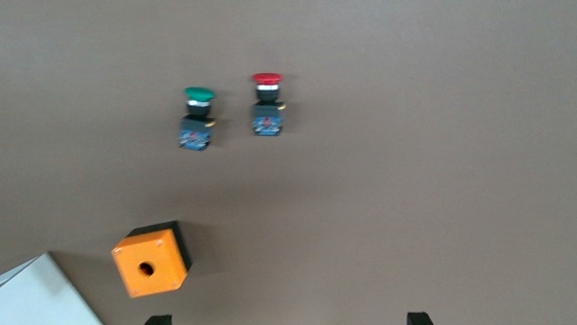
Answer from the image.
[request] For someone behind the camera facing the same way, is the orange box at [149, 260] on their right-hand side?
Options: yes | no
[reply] no
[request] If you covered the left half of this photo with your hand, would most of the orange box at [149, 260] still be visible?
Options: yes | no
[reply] no
